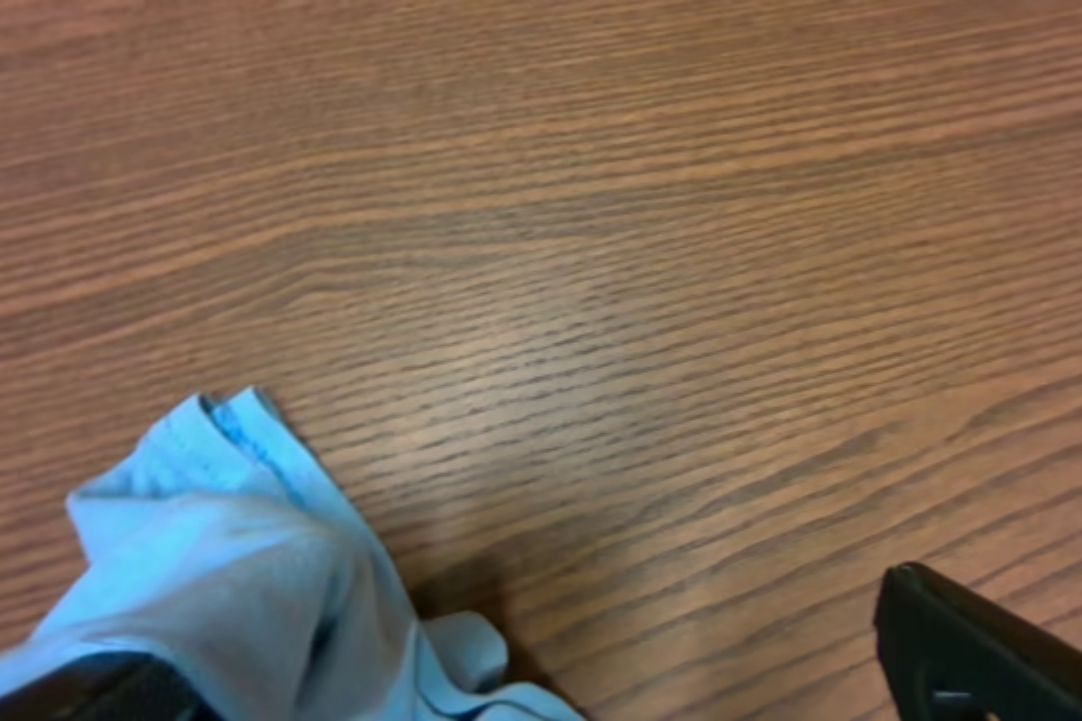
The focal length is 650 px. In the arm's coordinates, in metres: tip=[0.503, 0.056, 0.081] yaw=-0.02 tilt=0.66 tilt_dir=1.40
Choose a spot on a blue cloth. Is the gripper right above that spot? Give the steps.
Blue cloth: pixel (283, 647)
Going straight down, the gripper lands at: (553, 553)
Error right in the picture ≈ -0.042 m
Error up in the picture ≈ -0.007 m
Picture right, in the arm's axes = (cos(yaw), sin(yaw)) = (cos(-0.02), sin(-0.02)) = (1.000, -0.020)
Picture up, in the arm's axes = (-sin(yaw), cos(yaw)) = (0.020, 1.000)
Move = error right × picture right + error up × picture up = -0.042 × (1.000, -0.020) + (-0.007) × (0.020, 1.000) = (-0.042, -0.006) m
Target = tip + move = (0.503, 0.056) + (-0.042, -0.006) = (0.461, 0.050) m
Length of the move = √((-0.042)² + (-0.006)²) = 0.042 m
Lined up (within 0.02 m)? 0.042 ≥ 0.02, so no
